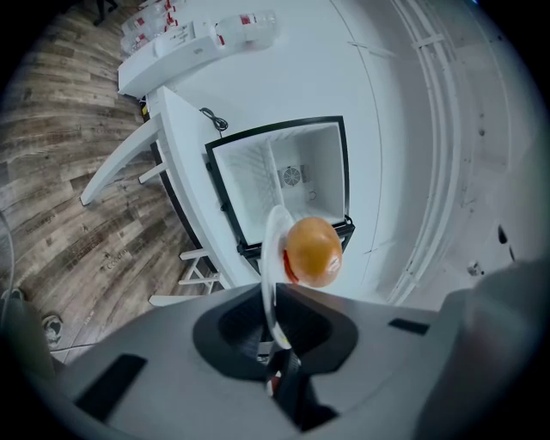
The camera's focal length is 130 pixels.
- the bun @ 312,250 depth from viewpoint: 0.123 meters
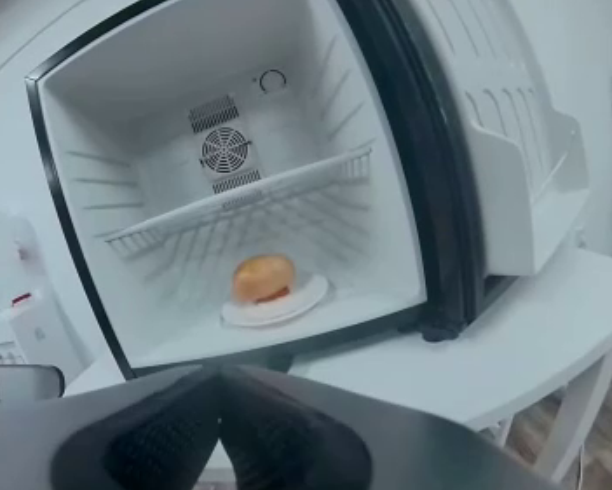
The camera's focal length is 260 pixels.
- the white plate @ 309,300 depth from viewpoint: 0.349 meters
